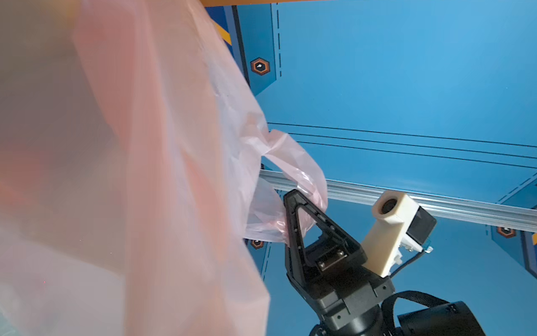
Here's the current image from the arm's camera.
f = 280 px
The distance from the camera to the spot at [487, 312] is 79.2 centimetres.
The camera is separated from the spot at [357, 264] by 28.6 centimetres.
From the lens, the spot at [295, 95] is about 70.4 centimetres away.
